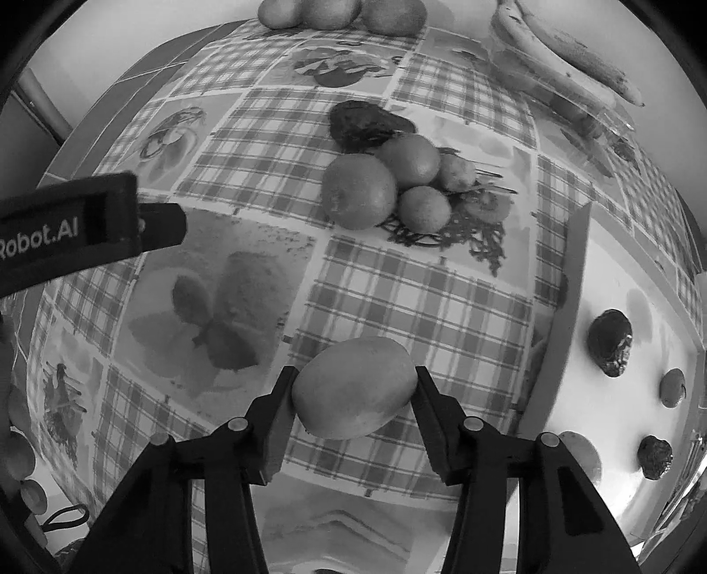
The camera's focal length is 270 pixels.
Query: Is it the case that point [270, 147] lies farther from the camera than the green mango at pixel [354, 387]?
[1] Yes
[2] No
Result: [1] Yes
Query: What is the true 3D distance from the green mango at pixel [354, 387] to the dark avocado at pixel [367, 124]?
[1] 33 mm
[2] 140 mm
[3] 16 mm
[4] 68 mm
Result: [2] 140 mm
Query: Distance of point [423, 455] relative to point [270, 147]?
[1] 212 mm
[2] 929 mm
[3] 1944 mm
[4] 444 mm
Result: [1] 212 mm
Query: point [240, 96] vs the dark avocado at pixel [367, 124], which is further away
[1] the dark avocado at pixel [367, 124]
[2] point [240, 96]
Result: [2] point [240, 96]
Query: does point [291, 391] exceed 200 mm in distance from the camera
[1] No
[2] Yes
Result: [1] No
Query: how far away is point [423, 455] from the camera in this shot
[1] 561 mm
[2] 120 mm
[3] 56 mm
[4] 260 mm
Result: [2] 120 mm
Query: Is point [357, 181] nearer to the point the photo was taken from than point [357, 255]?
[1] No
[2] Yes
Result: [2] Yes
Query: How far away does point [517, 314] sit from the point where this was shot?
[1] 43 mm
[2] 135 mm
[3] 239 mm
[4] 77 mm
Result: [2] 135 mm
